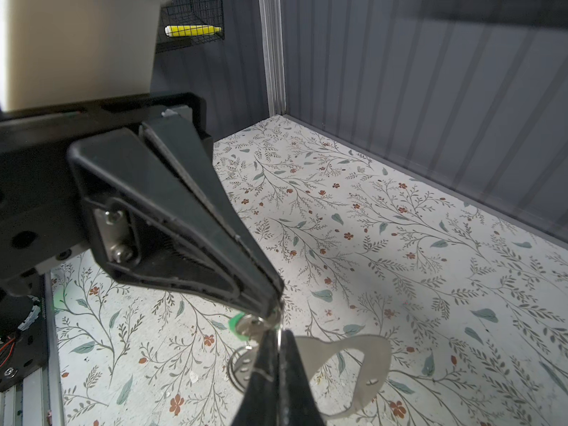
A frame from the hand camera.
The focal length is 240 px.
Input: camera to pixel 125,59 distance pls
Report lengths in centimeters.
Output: Roughly 9.2 cm.
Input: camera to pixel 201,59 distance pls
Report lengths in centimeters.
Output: 64.2 cm.
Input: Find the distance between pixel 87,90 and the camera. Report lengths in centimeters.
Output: Around 8.9 cm.
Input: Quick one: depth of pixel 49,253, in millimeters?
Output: It's 93 mm away.
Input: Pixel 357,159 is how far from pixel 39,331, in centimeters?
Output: Looks like 69.2 cm.
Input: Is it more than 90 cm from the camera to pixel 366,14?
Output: No.
